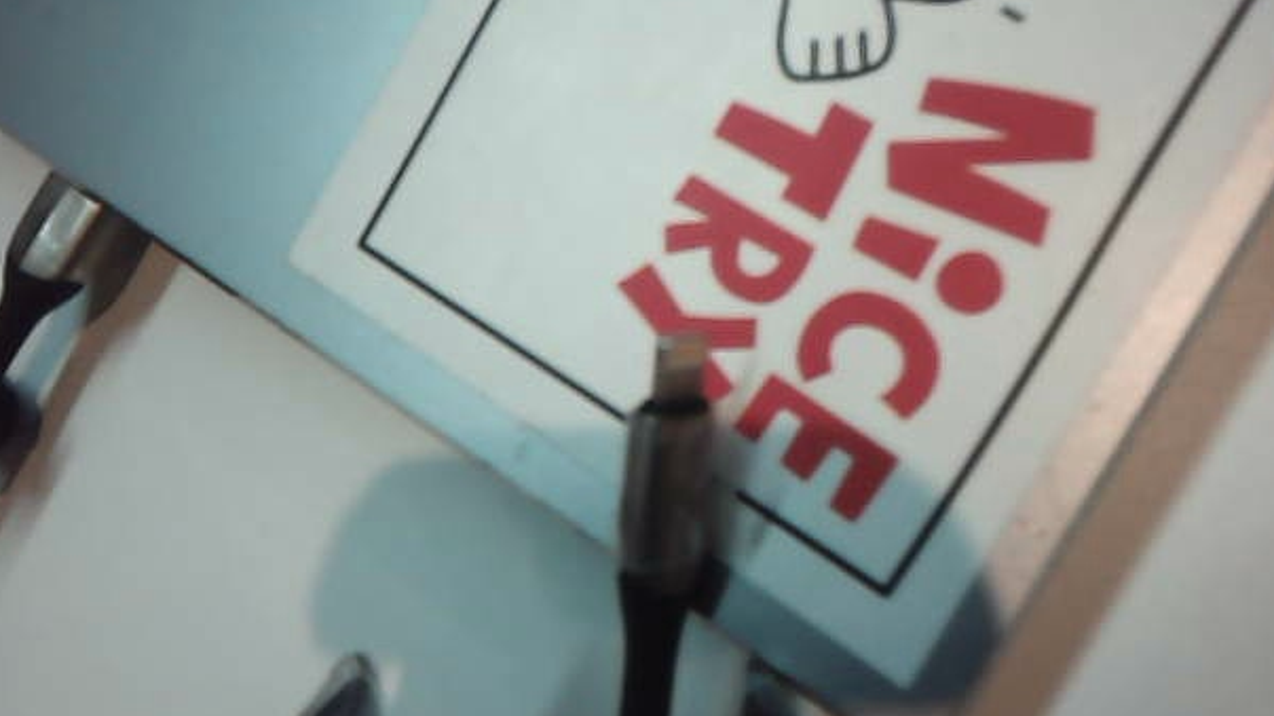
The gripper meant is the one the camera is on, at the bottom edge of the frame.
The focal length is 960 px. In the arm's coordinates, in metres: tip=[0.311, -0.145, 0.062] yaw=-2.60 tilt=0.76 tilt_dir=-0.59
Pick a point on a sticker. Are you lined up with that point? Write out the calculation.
Sticker: pixel (837, 172)
Where the gripper would land if lowered vertically: (601, 683)
Error right in the picture: about 0.027 m
Error up in the picture: about 0.056 m
Picture right, in the arm's axes = (cos(yaw), sin(yaw)) = (cos(-2.60), sin(-2.60)) = (-0.857, -0.516)
Picture up, in the arm's axes = (-sin(yaw), cos(yaw)) = (0.516, -0.857)
Move = error right * picture right + error up * picture up = 0.027 * (-0.857, -0.516) + 0.056 * (0.516, -0.857) = (0.006, -0.062) m
New position = tip + move = (0.311, -0.145) + (0.006, -0.062) = (0.317, -0.207) m
Length of the move = sqrt(0.006^2 + (-0.062)^2) = 0.062 m
Lined up (within 0.02 m)? 0.062 >= 0.02, so no
